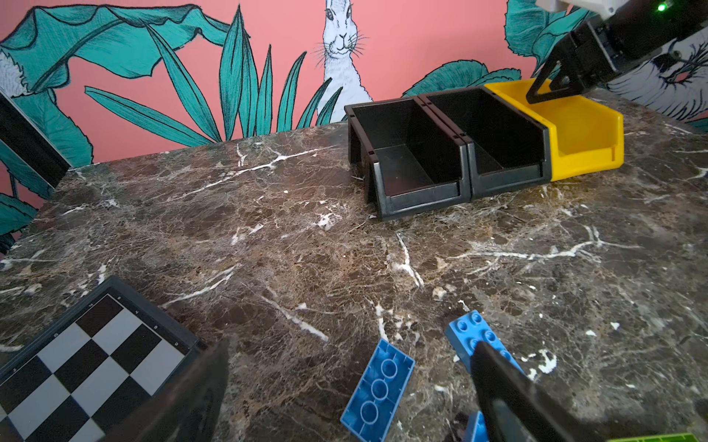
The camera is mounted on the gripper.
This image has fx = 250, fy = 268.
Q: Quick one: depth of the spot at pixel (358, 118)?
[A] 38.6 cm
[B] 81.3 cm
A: [A]
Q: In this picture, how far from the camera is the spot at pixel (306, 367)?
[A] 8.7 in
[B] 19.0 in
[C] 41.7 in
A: [A]
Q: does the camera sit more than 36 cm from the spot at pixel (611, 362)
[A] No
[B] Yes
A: [A]
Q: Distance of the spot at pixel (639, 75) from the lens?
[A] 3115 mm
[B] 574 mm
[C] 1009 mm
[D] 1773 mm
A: [B]
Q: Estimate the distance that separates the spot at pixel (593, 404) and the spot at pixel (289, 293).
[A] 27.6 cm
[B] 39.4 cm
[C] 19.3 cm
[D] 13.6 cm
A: [A]
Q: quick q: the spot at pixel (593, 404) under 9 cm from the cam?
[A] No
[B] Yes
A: [A]
